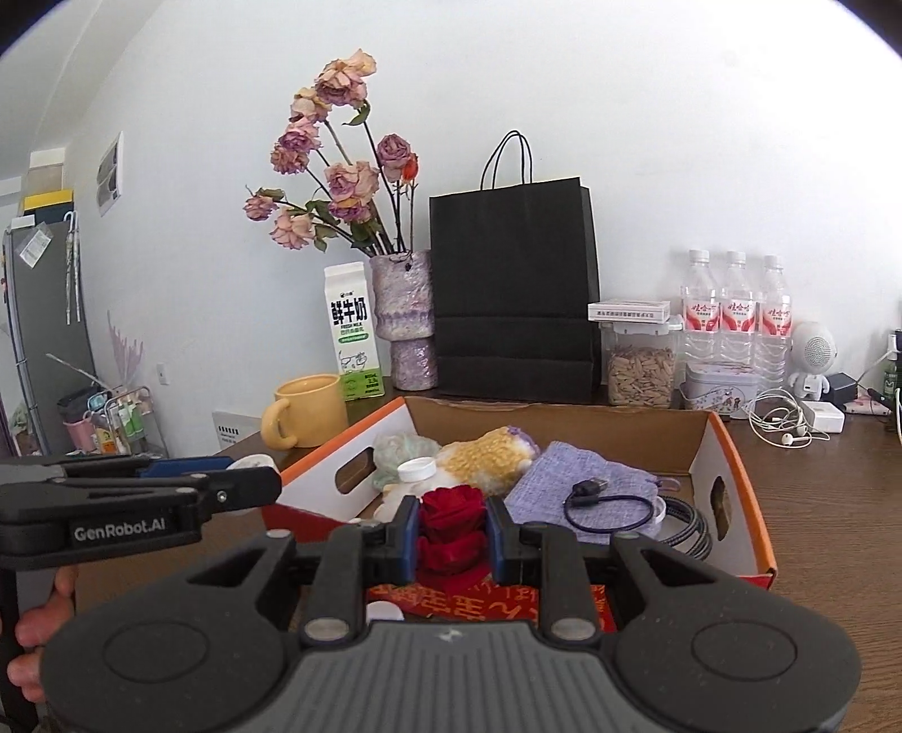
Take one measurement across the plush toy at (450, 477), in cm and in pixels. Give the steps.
Physical size ~ 12.4 cm
Edges: (382, 499), (538, 449)
Size in pixels = sqrt((538 - 382)**2 + (499 - 449)**2) = 164 px
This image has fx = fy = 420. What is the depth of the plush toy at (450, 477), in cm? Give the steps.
Depth = focal length * physical size / size in pixels = 420 * 12.4 / 164 = 31.8 cm
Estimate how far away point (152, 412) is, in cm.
151.3
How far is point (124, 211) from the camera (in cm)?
126.7
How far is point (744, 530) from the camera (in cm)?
19.6
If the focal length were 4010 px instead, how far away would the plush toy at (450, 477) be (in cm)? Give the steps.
Depth = focal length * physical size / size in pixels = 4010 * 12.4 / 164 = 303.2 cm
